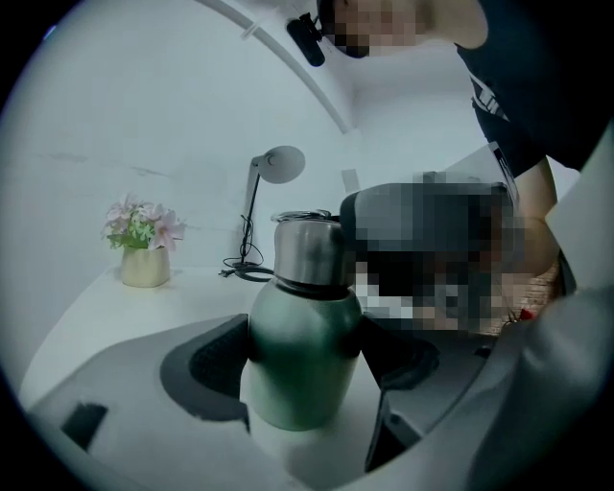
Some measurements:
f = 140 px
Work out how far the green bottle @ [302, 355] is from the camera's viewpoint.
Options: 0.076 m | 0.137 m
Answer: 0.076 m
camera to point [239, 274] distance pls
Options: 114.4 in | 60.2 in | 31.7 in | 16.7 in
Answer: 16.7 in
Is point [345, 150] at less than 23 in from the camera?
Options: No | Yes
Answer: No
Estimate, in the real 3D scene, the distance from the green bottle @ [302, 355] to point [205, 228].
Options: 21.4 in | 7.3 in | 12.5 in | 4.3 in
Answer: 21.4 in
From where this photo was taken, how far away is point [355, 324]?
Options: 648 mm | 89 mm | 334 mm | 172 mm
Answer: 89 mm
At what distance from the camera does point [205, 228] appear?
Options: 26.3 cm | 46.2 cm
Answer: 46.2 cm
